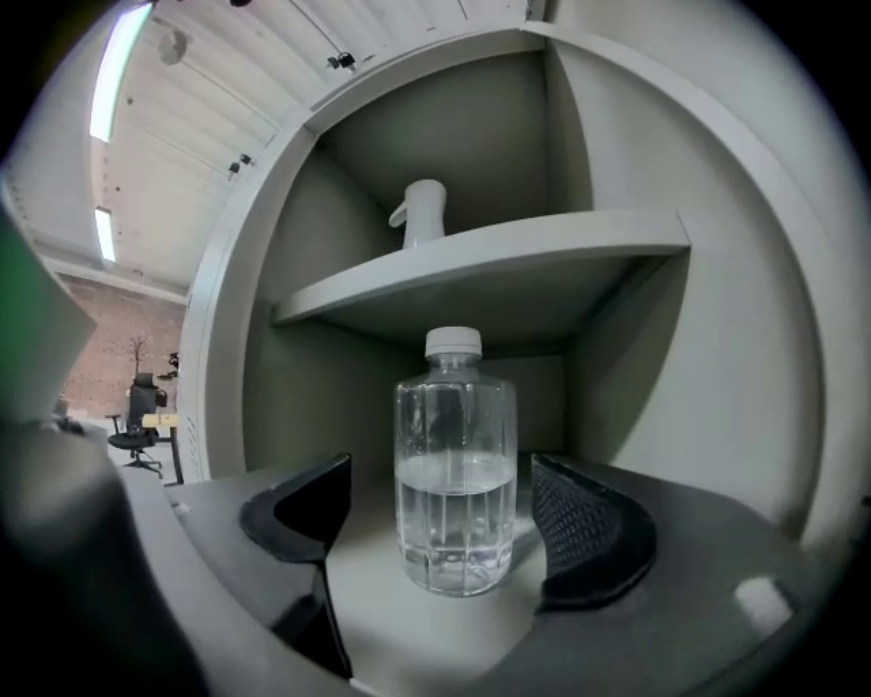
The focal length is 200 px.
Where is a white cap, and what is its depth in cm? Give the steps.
Position in the image: (445, 339)
Endpoints: (425, 342), (480, 340)
Apparent span = √((480 - 425)² + (342 - 340)²) = 55 px
Physical span ≈ 3.6 cm
Distance = focal length × physical span / apparent span = 200 × 3.6 / 55 = 13.1 cm
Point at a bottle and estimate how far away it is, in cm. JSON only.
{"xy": [455, 414], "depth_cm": 10.1}
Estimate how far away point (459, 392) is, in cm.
10.2
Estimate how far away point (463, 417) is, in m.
0.101
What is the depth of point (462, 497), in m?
0.095
